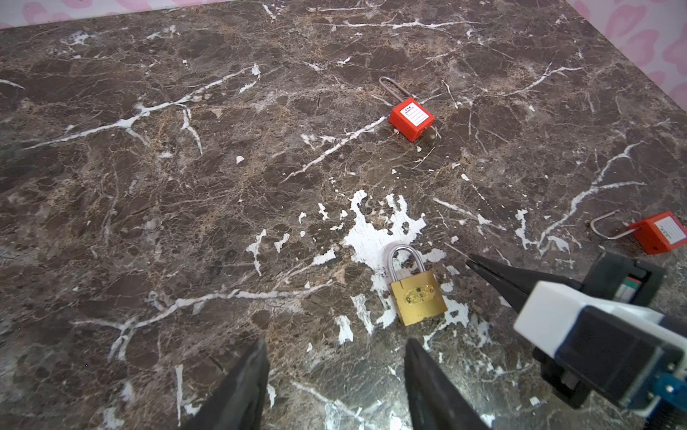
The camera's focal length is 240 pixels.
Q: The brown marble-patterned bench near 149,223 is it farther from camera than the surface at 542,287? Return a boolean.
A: True
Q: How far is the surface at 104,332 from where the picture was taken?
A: 21.0 cm
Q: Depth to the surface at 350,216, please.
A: 27.7 cm
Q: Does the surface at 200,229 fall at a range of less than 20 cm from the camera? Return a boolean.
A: False
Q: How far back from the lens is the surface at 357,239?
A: 26.8 cm
